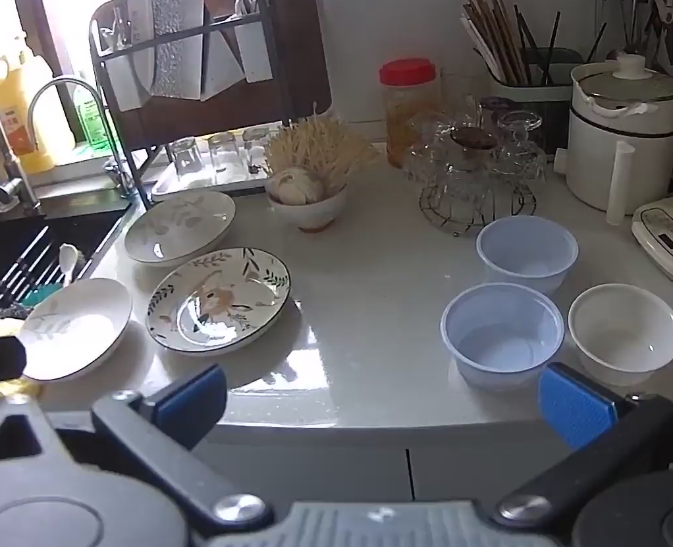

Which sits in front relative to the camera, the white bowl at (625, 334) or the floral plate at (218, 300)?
white bowl
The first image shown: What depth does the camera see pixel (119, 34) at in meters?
0.638
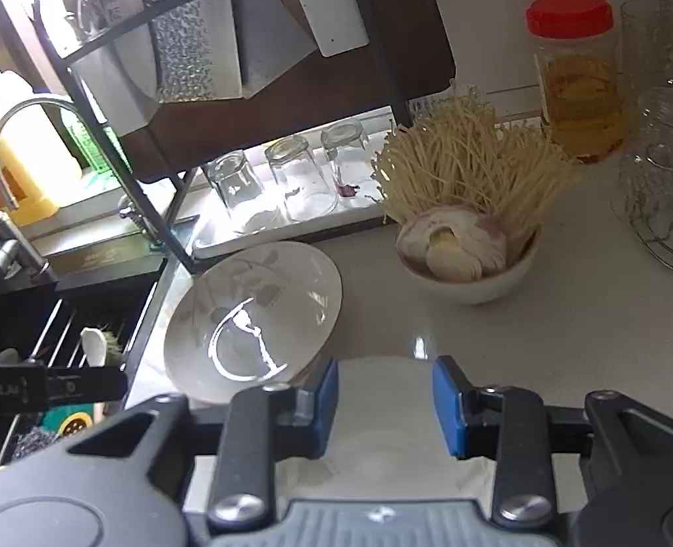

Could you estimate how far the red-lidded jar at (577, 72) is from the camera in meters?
0.415
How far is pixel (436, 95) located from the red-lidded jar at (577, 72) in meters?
0.153
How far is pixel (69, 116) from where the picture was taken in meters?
0.660
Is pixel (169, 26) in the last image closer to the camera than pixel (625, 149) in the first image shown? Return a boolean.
true
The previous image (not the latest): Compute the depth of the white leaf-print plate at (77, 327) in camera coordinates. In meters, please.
0.602
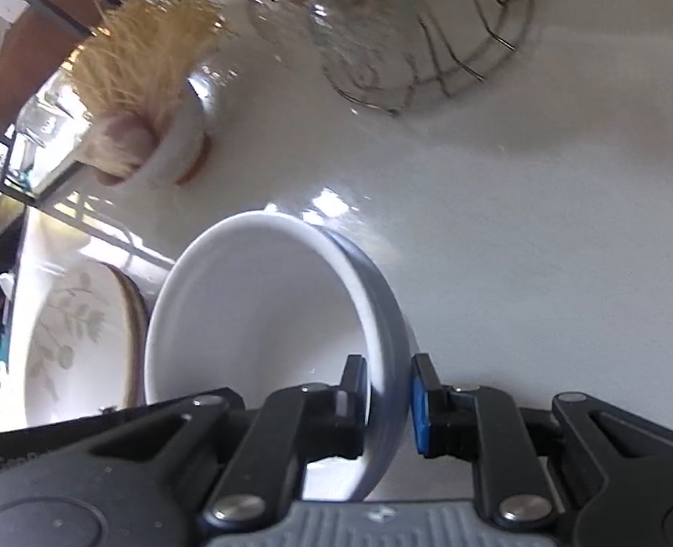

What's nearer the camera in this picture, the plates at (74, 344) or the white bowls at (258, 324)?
white bowls
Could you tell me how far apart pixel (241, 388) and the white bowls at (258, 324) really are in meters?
0.029
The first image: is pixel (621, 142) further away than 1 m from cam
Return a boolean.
false
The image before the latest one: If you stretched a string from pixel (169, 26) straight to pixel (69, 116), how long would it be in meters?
0.407
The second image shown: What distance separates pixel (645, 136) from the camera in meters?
0.317
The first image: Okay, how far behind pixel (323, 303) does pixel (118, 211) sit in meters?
0.285
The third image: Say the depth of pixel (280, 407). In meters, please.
0.091
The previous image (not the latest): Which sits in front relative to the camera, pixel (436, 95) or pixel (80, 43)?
pixel (80, 43)
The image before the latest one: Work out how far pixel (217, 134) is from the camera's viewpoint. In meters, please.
0.526
